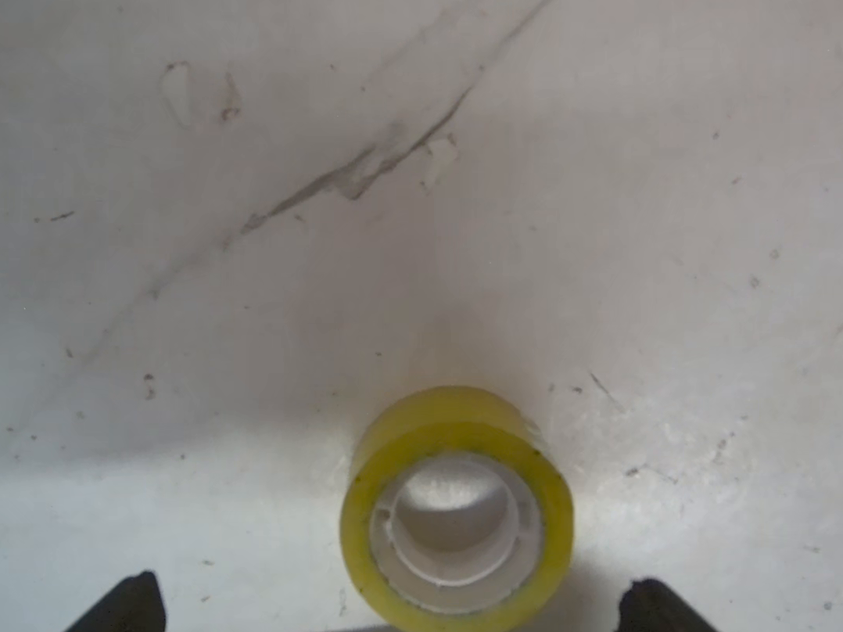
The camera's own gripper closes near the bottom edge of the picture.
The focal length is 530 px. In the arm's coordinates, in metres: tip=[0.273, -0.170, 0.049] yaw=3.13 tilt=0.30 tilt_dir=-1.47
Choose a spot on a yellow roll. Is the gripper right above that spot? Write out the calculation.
Yellow roll: at (453, 588)
Spot straight below the gripper: (401, 508)
Gap right in the picture ≈ 0.012 m
Gap up in the picture ≈ -0.012 m
Picture right, in the arm's axes = (cos(yaw), sin(yaw)) = (cos(3.13), sin(3.13)) = (-1.000, 0.012)
Picture up, in the arm's axes = (-sin(yaw), cos(yaw)) = (-0.012, -1.000)
Move = gap right × picture right + gap up × picture up = 0.012 × (-1.000, 0.012) + (-0.012) × (-0.012, -1.000) = (-0.012, 0.012) m
Goal = tip + move = (0.273, -0.170) + (-0.012, 0.012) = (0.261, -0.158) m
Length of the move = √((-0.012)² + 0.012²) = 0.017 m
Lined up (within 0.02 m)? 0.017 < 0.02, so yes
